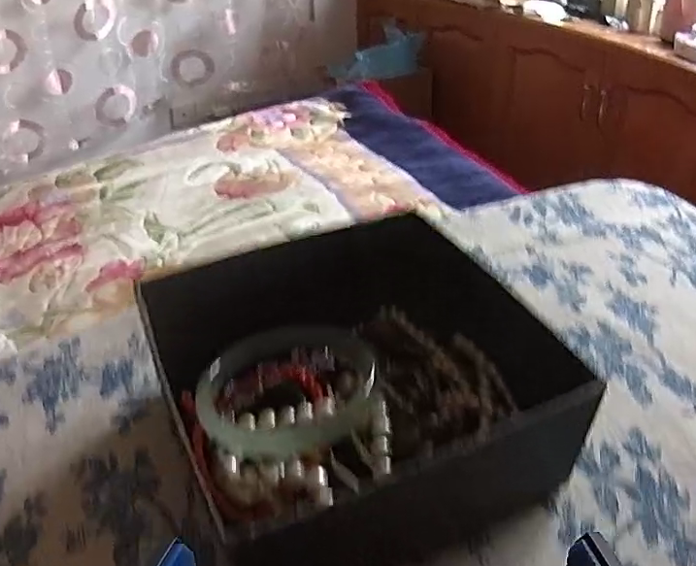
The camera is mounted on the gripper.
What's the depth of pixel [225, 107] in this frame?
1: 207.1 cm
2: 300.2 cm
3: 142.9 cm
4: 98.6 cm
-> 1
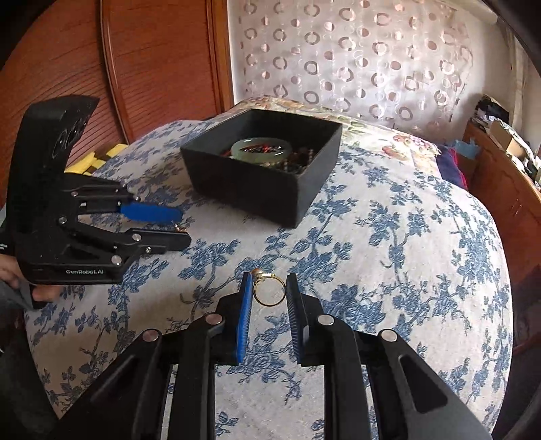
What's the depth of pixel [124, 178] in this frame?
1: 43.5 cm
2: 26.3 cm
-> 2
